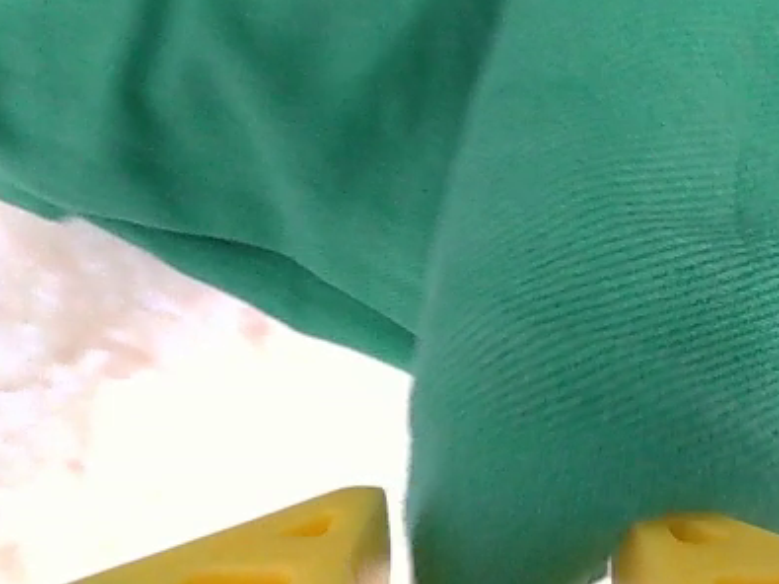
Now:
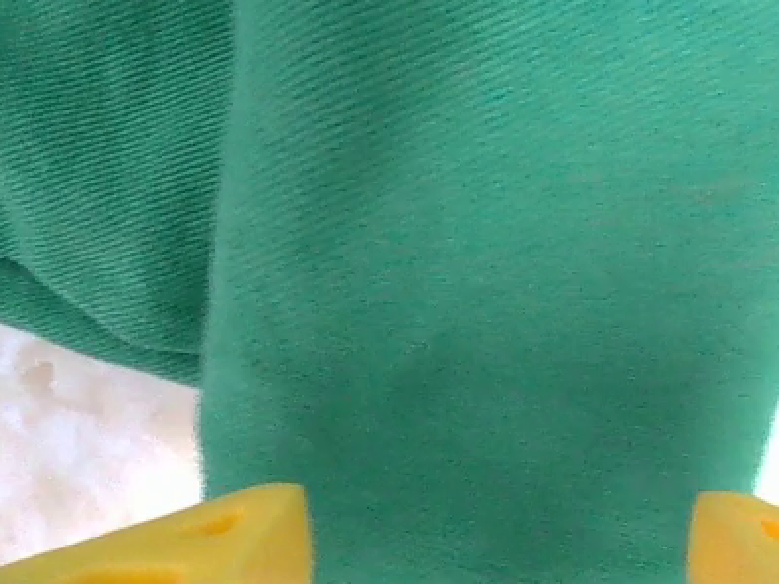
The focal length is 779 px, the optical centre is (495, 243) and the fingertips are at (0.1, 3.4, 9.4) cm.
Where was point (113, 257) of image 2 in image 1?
[379, 256]
